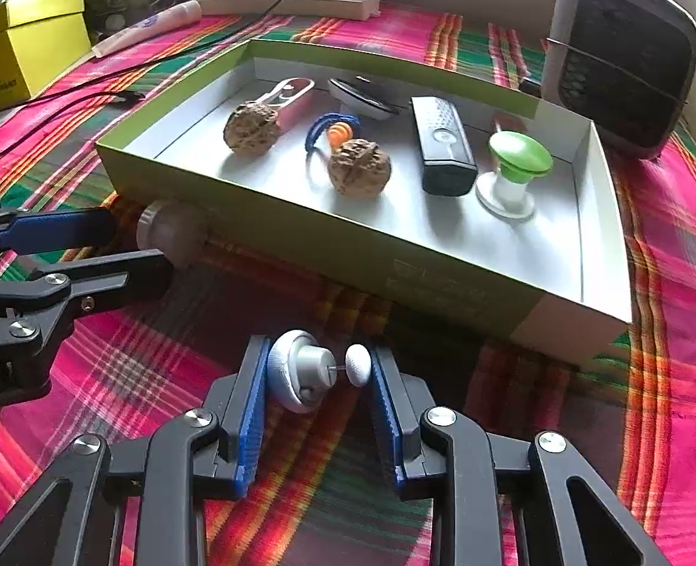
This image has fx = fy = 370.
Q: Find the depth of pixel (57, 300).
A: About 8.2 cm
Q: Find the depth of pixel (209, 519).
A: About 9.5 cm
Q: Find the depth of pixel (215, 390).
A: About 8.9 cm
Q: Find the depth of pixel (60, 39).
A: About 28.3 cm
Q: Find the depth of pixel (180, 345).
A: About 12.9 cm
